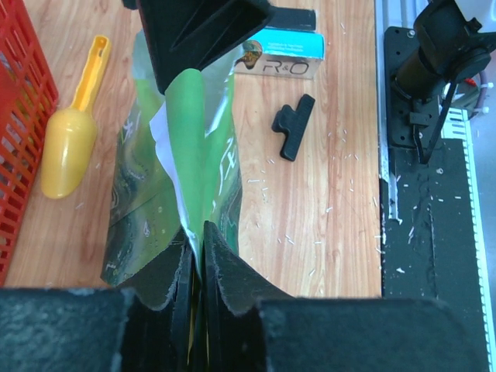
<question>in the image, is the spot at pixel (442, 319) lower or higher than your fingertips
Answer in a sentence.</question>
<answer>In the image, the spot at pixel (442, 319) appears lower than the fingertips.</answer>
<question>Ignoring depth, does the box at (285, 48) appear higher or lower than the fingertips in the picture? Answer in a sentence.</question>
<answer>In the picture, the box at (285, 48) appears higher than the fingertips.</answer>
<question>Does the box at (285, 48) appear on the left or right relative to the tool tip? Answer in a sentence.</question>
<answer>To reach the box at (285, 48), the hand has to go right.</answer>
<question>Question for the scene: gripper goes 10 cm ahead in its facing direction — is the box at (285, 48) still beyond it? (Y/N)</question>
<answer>Y</answer>
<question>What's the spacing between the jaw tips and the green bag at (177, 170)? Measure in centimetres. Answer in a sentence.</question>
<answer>The green bag at (177, 170) lies roughly 3.7 cm from the fingertips.</answer>
